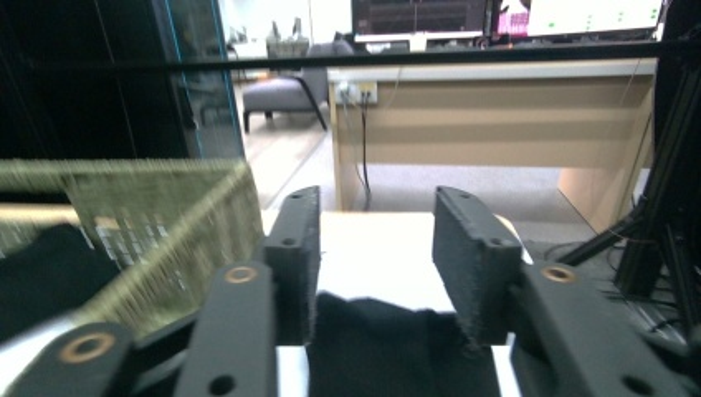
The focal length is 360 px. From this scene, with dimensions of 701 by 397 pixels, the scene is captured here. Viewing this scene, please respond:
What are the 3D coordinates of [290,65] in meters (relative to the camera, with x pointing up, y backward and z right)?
(0.384, -1.037, -0.172)

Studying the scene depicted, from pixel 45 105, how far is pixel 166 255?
1513 mm

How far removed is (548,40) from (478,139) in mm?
550

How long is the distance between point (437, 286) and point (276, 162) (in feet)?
7.652

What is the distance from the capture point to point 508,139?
1414 mm

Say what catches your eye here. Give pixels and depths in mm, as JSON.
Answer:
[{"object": "wooden desk", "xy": [495, 124], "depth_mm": 1395}, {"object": "sock", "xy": [389, 346], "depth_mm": 239}]

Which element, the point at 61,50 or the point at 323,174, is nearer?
the point at 61,50

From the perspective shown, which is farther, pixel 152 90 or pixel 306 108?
pixel 306 108

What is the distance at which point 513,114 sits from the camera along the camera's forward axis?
1370mm

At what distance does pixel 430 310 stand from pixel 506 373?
65 millimetres

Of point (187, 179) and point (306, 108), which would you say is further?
point (306, 108)

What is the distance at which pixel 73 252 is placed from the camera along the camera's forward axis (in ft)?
0.833

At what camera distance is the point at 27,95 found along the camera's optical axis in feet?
3.927

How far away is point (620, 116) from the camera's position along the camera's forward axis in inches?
52.38

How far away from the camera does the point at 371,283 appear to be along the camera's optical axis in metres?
0.307

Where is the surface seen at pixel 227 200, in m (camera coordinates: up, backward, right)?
(-0.002, -0.208, -0.071)

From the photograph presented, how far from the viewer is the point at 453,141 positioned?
1.441 m

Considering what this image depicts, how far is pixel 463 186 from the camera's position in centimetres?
205.6
